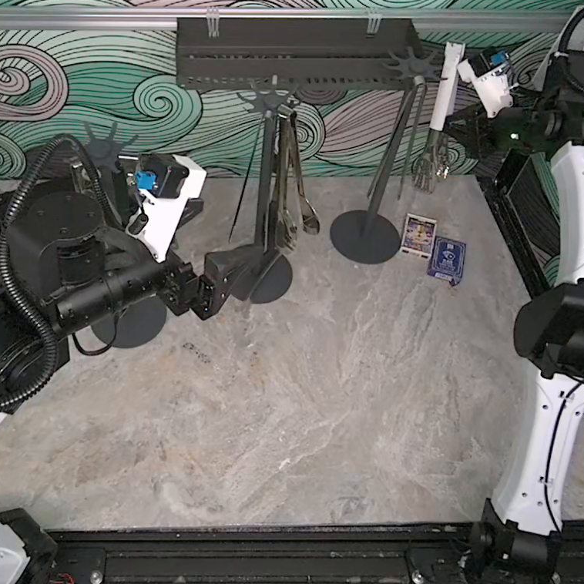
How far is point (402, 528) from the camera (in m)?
0.815
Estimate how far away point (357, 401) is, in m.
0.917
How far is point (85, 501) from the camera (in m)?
0.816
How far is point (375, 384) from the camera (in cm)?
93.6
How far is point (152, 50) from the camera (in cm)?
103.0
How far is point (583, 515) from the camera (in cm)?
80.4
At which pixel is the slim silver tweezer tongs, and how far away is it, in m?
(435, 155), 0.877 m
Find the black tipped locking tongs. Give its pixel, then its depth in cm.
(286, 123), 75.2 cm
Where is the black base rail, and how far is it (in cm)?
(475, 557), 67.6 cm
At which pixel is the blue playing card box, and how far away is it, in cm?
(447, 260), 107.7 cm
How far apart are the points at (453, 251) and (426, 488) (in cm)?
45.4
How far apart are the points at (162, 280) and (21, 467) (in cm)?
52.0
